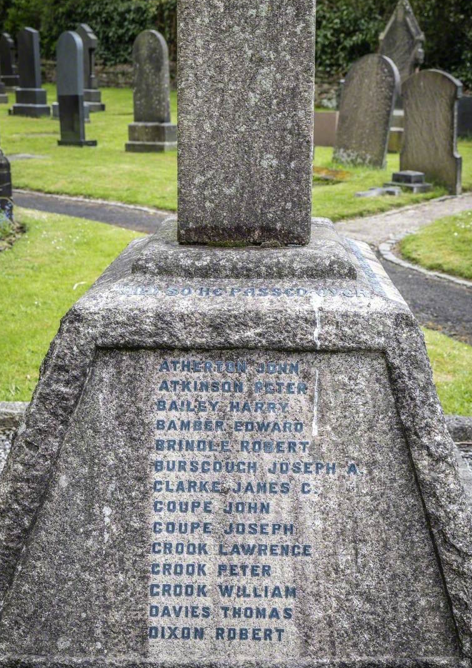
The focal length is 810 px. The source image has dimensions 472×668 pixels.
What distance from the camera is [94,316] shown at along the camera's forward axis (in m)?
2.56

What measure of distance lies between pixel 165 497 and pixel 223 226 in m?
0.94

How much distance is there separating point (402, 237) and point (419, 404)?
7500mm

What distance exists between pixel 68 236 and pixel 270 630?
727cm

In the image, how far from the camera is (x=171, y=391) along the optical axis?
265 cm

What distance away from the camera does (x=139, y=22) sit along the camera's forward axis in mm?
31212

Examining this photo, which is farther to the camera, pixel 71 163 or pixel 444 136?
pixel 71 163

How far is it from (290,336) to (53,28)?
1354 inches

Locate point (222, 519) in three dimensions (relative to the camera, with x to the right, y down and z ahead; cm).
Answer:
(-4, 61, 267)

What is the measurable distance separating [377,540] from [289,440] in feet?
1.42

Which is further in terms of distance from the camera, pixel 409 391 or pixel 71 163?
pixel 71 163

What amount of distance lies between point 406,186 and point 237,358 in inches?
408

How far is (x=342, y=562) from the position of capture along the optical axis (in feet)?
8.67

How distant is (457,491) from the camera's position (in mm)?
2563

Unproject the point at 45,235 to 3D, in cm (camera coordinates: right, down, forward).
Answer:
(-223, -115, 941)

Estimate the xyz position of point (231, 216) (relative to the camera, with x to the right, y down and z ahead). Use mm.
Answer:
(-15, -407, 2799)

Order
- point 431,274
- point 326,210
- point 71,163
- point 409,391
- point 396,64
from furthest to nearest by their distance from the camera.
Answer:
point 396,64
point 71,163
point 326,210
point 431,274
point 409,391

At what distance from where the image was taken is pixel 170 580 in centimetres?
266

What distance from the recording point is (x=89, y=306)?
258 centimetres

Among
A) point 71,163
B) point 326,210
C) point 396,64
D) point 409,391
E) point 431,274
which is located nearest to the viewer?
point 409,391

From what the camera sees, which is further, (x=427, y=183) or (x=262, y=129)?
(x=427, y=183)

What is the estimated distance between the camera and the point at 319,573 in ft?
8.68

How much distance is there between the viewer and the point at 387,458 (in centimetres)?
262
